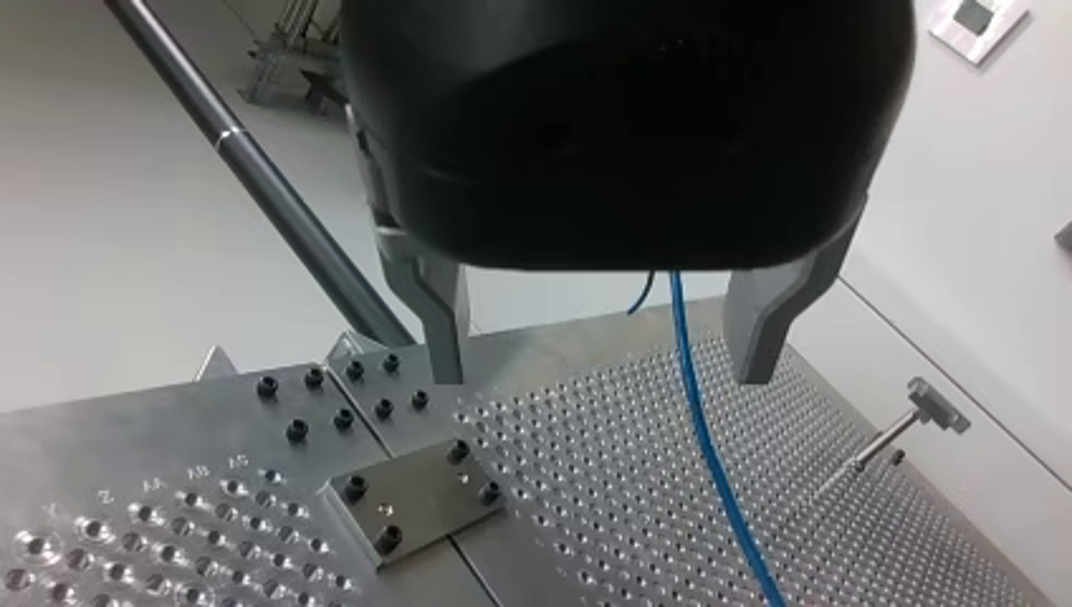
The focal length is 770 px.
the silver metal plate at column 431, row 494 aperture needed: 48 mm.
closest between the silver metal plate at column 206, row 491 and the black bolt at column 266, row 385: The silver metal plate.
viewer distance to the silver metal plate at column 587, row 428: 552 mm.
